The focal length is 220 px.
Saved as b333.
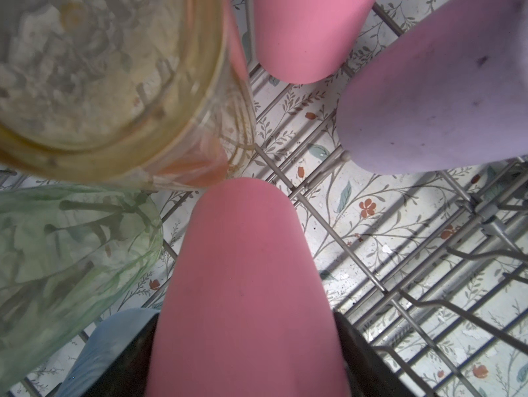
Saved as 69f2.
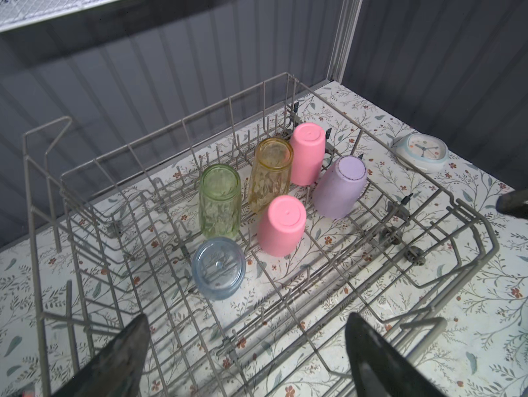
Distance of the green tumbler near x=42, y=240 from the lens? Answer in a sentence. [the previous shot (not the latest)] I'd say 0.081 m.
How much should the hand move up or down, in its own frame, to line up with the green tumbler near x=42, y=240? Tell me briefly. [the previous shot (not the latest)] Around 0.039 m up, I think.
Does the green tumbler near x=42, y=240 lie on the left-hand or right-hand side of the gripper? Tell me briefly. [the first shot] left
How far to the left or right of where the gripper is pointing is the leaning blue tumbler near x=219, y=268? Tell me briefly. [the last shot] Looks like 0.030 m left.
